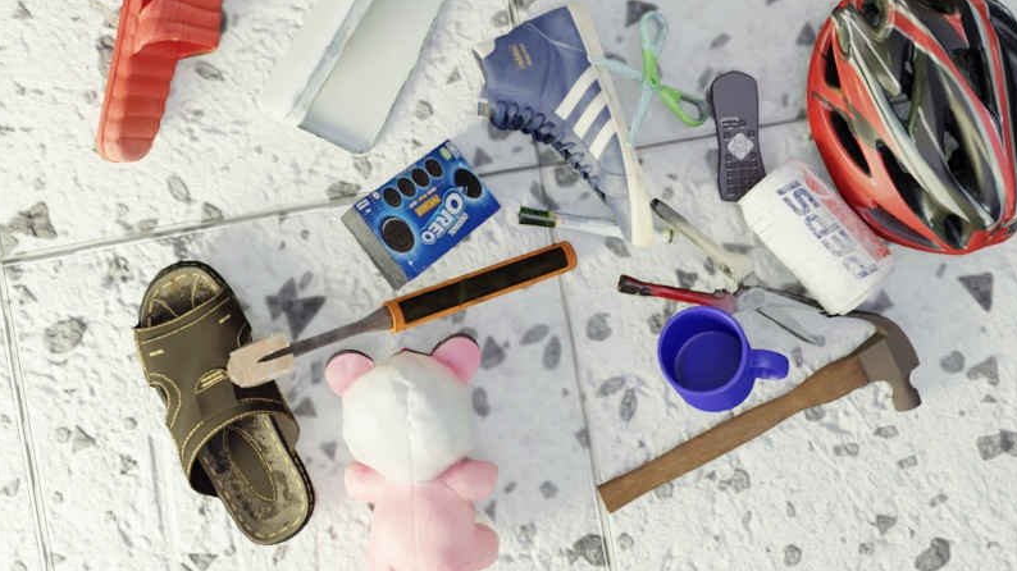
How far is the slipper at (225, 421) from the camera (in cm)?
103.7
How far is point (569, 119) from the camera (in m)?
1.007
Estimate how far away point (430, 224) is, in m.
1.016
